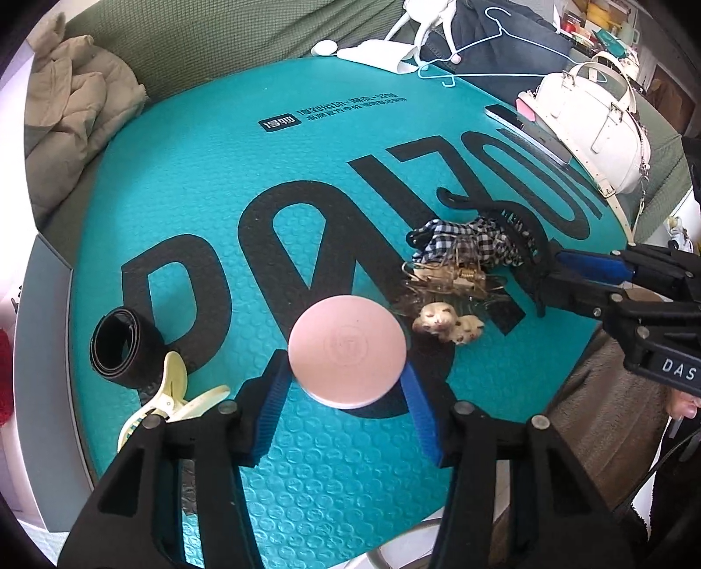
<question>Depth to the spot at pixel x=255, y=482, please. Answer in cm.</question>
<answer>Approx. 9.6 cm.</answer>
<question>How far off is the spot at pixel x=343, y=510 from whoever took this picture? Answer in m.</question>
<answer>Approx. 0.091 m.</answer>
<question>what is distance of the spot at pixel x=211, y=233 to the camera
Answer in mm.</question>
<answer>Approx. 170 mm.</answer>
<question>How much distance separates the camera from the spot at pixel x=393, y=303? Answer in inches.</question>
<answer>Approx. 5.8 in.</answer>
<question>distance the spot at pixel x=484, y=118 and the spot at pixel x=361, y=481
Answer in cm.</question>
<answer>Approx. 41.6 cm.</answer>
